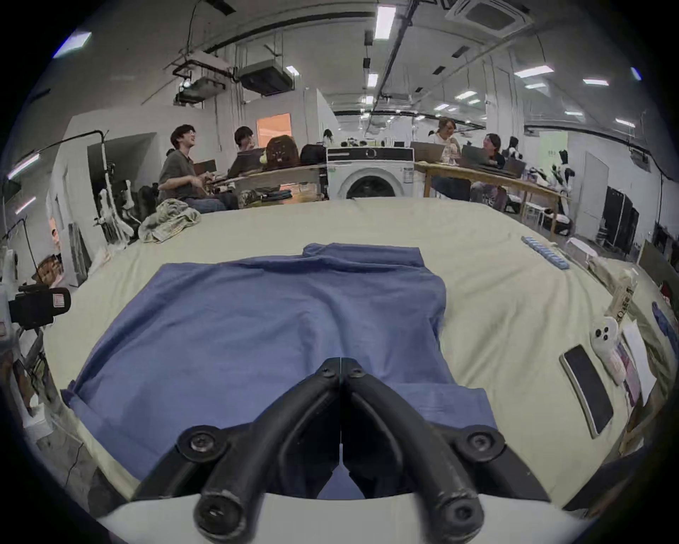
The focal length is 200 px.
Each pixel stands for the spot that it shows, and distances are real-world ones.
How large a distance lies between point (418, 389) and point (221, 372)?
0.218 m

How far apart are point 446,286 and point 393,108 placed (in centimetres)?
865.5

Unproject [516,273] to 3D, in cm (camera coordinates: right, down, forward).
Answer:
(38.4, 0.2, 32.5)

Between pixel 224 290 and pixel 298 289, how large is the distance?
138 mm

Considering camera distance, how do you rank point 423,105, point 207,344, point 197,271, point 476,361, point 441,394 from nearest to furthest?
point 441,394 < point 476,361 < point 207,344 < point 197,271 < point 423,105

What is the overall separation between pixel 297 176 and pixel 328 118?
20.400ft

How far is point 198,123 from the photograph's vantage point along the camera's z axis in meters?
3.598

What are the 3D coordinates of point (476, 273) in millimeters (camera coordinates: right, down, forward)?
(269, 2, 335)

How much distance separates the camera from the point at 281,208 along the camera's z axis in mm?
888

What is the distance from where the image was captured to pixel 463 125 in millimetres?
5386

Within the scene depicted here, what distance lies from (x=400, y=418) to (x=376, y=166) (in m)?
1.375

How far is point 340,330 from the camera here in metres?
0.240

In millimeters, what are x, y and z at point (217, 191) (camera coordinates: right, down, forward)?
(-1096, -721, 1500)

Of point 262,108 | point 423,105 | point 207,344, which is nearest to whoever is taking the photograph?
point 207,344

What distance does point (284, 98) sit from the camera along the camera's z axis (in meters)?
4.352

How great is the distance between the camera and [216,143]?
441.5cm

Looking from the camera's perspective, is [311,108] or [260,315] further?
[311,108]

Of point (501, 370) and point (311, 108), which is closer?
point (501, 370)

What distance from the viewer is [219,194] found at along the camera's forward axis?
153.5cm

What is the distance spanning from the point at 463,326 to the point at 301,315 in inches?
8.78

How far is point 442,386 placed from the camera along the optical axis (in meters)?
0.164

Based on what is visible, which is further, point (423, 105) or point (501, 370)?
point (423, 105)

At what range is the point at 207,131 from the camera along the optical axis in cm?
397.5
